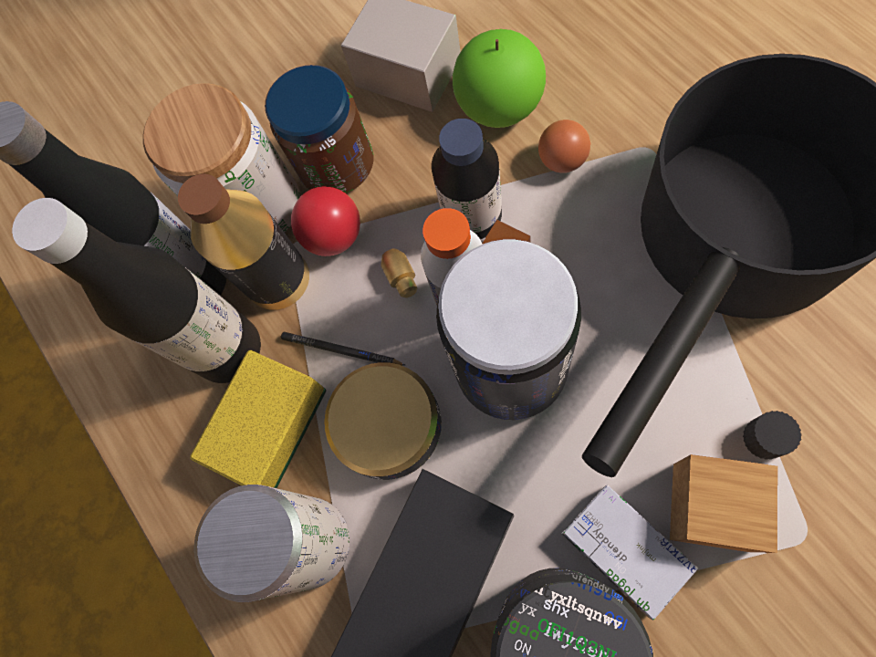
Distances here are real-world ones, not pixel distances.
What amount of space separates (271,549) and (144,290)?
0.566 ft

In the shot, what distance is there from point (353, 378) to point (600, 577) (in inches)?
8.97

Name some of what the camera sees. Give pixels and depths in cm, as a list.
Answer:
- sponge (258, 422): 50.0 cm

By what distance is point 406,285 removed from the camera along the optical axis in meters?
0.541

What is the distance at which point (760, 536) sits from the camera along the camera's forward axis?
1.383ft

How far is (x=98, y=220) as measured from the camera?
434 mm

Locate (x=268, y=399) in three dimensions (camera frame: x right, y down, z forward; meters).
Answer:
(-0.127, 0.053, 0.505)

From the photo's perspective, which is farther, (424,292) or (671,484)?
(424,292)

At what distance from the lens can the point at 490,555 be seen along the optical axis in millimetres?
449

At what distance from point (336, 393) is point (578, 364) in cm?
18.8

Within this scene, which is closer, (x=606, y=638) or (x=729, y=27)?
(x=606, y=638)

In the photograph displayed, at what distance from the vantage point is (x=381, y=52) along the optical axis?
22.44 inches

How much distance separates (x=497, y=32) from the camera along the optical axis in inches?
21.53

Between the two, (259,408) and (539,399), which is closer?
(539,399)

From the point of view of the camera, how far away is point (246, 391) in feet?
1.668

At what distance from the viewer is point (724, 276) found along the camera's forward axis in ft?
1.416

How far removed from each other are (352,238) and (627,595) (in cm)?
33.5

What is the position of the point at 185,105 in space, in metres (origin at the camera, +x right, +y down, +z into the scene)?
(-0.185, -0.164, 0.494)
